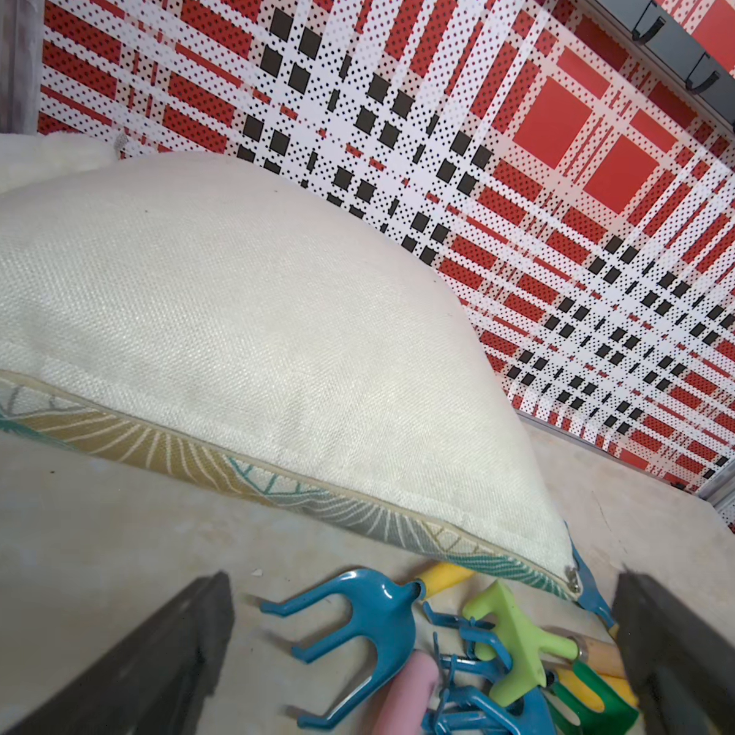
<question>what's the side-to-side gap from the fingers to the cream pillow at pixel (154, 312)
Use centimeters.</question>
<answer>left by 13.0cm</answer>
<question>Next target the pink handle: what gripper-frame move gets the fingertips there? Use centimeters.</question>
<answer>left by 0.5cm, down by 19.0cm, forward by 7.7cm</answer>
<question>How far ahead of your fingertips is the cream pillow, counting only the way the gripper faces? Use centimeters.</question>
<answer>12.8cm</answer>
